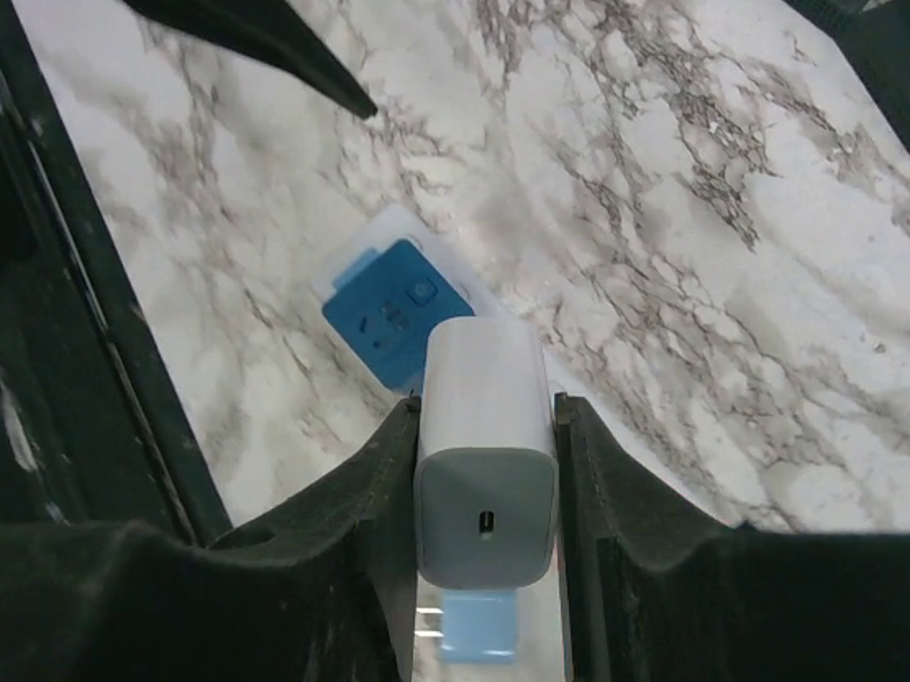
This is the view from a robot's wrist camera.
Q: What's the overall length of the white charger plug at (486, 471)? Roughly is fine.
A: About 2 in.
Q: Check whether the white charger plug at (486, 471) measures more than 0.4 in from side to side.
A: yes
